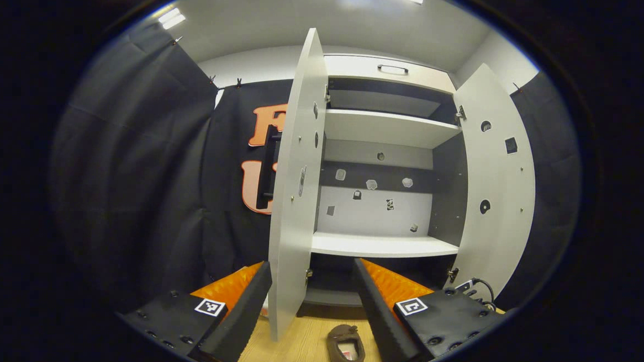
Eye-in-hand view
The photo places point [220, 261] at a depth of 881 millimeters.
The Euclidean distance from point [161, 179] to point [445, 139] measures 1267 millimeters.
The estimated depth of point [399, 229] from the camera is 693 millimeters.
